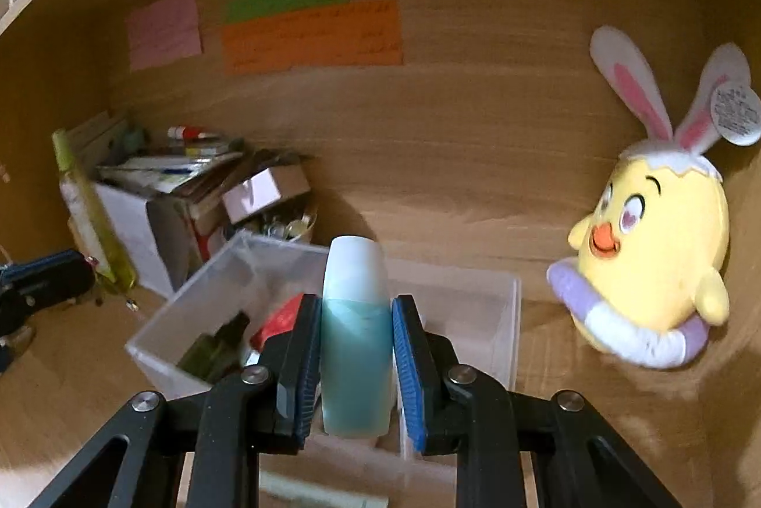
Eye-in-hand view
Of the white cap seen at x=355, y=272 and the yellow bottle, the camera is closer to the white cap.
The estimated width of the white cap seen at x=355, y=272 is 2.1 cm.
